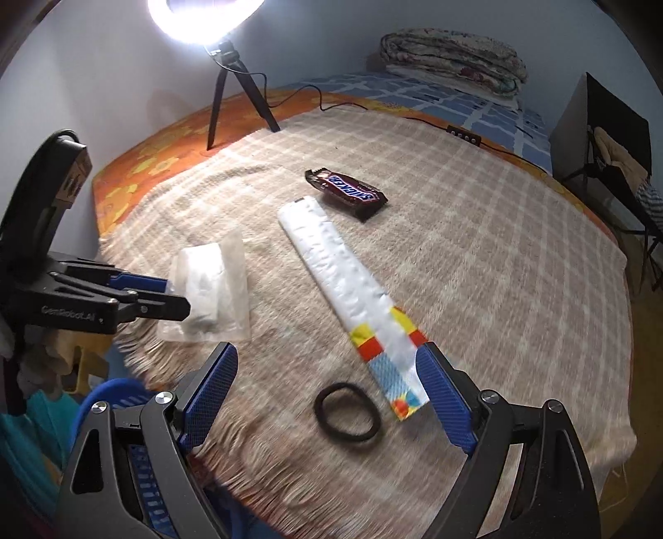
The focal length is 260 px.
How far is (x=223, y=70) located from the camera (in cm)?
29.9

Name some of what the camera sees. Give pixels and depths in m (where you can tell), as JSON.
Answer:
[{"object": "black hair tie", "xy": [347, 412]}, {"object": "long white wrapper", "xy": [343, 282], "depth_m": 0.180}, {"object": "bed", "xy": [174, 137], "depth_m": 0.491}]

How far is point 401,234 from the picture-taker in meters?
0.222

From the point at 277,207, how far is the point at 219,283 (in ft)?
0.325

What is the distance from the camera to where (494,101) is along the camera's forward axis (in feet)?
2.495

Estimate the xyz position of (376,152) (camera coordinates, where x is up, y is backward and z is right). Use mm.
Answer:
(168, -316, 69)

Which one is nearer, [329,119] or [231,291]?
[231,291]

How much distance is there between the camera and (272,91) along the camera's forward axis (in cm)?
65.5

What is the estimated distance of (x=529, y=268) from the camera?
0.196 metres

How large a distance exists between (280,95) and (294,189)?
0.550m

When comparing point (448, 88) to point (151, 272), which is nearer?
point (151, 272)

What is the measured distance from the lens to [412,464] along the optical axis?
0.117 m

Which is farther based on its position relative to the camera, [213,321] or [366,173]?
[366,173]

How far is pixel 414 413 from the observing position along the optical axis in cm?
13.5

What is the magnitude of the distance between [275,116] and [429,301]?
1.611 ft

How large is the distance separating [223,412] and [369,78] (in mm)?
1187

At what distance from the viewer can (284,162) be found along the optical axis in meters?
0.307

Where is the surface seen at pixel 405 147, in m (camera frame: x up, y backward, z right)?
(0.187, -0.328, 0.116)
